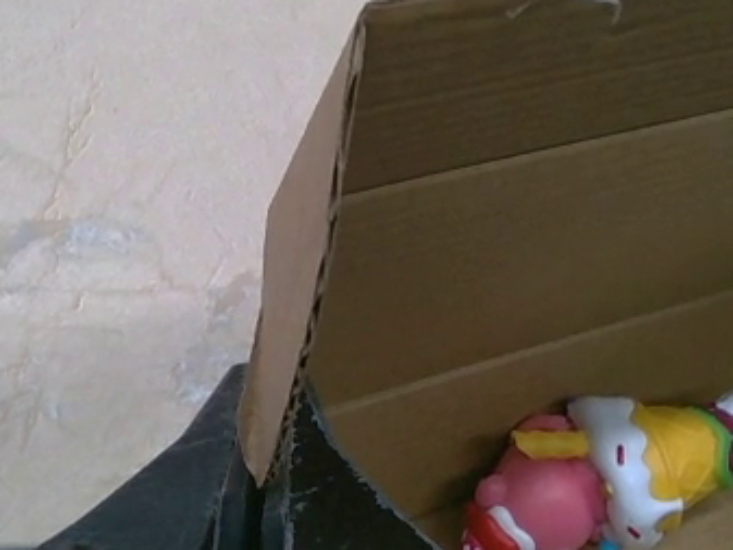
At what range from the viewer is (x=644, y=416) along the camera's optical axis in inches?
8.42

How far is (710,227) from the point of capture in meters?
0.183

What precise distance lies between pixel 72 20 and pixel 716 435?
249mm

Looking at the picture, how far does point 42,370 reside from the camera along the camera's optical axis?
23.4 cm

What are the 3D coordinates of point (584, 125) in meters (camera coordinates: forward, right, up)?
(0.136, 0.034, 0.024)

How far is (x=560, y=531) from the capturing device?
0.207 meters

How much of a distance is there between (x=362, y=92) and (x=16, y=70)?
0.705 feet

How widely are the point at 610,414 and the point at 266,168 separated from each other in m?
0.137

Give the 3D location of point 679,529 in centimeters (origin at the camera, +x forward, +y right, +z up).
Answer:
(24.3, 8.7, -7.1)

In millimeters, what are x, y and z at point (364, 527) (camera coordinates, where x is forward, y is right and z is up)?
(83, 0, -24)

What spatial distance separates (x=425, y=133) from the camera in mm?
124

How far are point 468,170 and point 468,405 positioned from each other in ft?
0.276

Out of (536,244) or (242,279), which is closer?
(536,244)

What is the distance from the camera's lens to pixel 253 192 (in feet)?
0.912

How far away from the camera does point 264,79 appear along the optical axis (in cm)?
30.3

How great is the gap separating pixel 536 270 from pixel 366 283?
3.9 cm

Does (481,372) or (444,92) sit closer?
(444,92)

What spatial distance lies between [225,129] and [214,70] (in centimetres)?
2.7

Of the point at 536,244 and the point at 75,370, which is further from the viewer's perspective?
the point at 75,370

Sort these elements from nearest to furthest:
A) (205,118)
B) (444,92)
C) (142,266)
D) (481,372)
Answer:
(444,92) < (481,372) < (142,266) < (205,118)

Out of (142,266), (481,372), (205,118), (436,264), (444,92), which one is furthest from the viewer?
(205,118)

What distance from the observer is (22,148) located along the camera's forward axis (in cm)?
26.8

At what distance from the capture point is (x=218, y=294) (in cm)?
25.7
